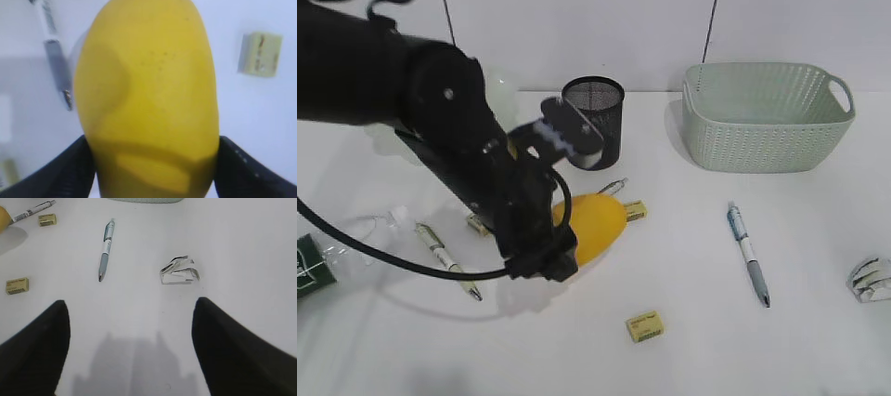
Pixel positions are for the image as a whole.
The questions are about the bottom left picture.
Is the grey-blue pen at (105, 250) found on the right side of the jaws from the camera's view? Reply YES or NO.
NO

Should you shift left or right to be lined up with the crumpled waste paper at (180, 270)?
The crumpled waste paper at (180, 270)? right.

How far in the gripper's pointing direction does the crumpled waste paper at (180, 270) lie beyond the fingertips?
Approximately 26.2 centimetres.

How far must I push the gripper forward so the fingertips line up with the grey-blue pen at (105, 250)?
I'd say 30.3 centimetres.

